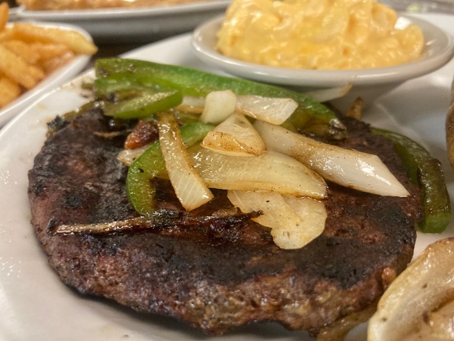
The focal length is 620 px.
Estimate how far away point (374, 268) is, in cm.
16.8
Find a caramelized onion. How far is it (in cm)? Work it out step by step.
Location: (333, 161)
Opposite edges: (254, 125), (408, 192)
Span in the image = sqrt((408 - 254)^2 + (192 - 125)^2) = 168 px
Physical span ≈ 5.2 cm
Distance = focal length * physical span / span in the image = 620 * 5.2 / 168 = 19.2 cm
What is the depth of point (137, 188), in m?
0.191
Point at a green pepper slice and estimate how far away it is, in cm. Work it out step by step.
Location: (210, 83)
Opposite edges: (97, 60), (343, 124)
Span in the image = sqrt((343 - 97)^2 + (124 - 60)^2) = 254 px
Physical span ≈ 9.8 cm
Distance = focal length * physical span / span in the image = 620 * 9.8 / 254 = 23.9 cm
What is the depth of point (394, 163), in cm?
20.6
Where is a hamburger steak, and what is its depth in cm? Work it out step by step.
Location: (214, 241)
Opposite edges: (31, 213), (403, 266)
Span in the image = sqrt((403 - 31)^2 + (266 - 213)^2) = 376 px
Physical span ≈ 10.6 cm
Distance = focal length * physical span / span in the image = 620 * 10.6 / 376 = 17.5 cm
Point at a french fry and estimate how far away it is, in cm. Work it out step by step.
Location: (55, 37)
Opposite edges: (14, 28), (97, 48)
Span in the image = sqrt((97 - 14)^2 + (48 - 28)^2) = 85 px
Physical span ≈ 4.7 cm
Distance = focal length * physical span / span in the image = 620 * 4.7 / 85 = 34.3 cm
